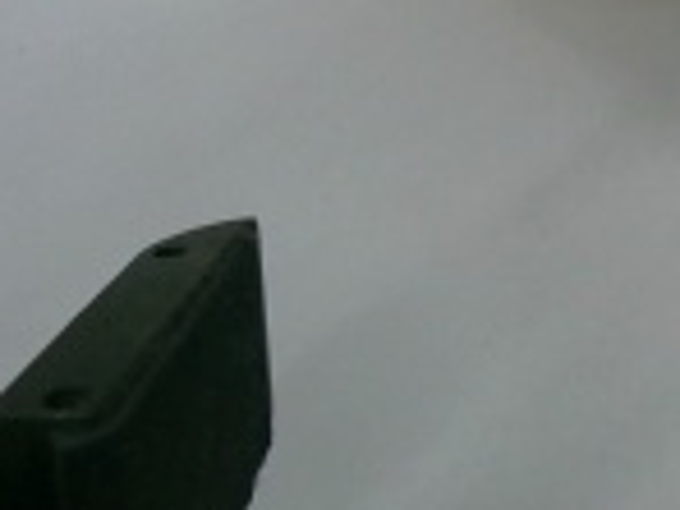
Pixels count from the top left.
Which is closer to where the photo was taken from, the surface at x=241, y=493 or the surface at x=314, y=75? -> the surface at x=241, y=493
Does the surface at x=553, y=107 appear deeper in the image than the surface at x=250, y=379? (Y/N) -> Y
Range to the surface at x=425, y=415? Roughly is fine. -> 7 in
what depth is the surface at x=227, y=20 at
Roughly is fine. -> 9 in
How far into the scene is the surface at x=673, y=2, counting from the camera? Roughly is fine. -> 8 in
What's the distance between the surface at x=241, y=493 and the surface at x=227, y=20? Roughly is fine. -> 6 in
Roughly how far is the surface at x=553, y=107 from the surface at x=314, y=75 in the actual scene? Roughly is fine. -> 2 in
